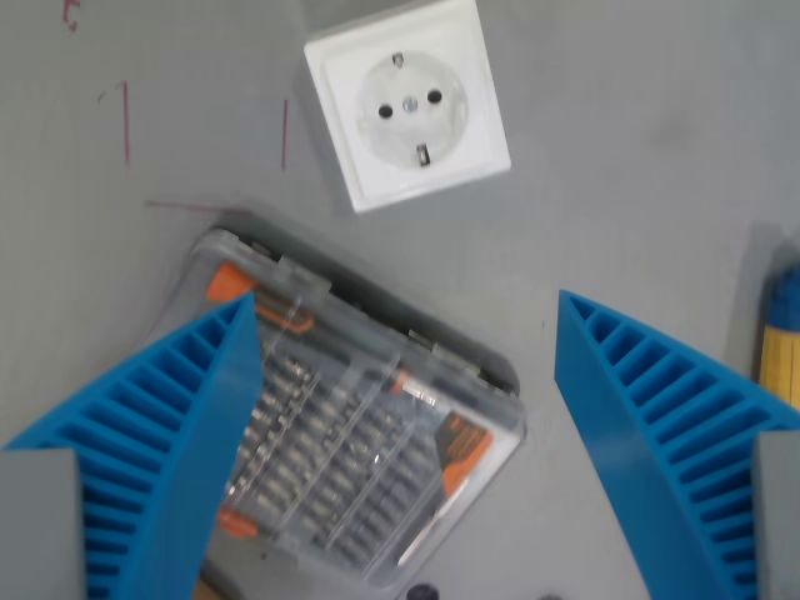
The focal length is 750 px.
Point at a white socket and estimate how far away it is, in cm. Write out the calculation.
Pixel: (404, 84)
Edge pixels: (329, 125), (492, 78)
Span in the image = √((492 - 329)² + (125 - 78)²) = 170 px
True span ≈ 6.0 cm
Distance from the camera = focal length · true span / span in the image = 750 · 6.0 / 170 = 26.5 cm
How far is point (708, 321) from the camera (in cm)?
35.8
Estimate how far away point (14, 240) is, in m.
0.34
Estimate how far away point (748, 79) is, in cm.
31.5
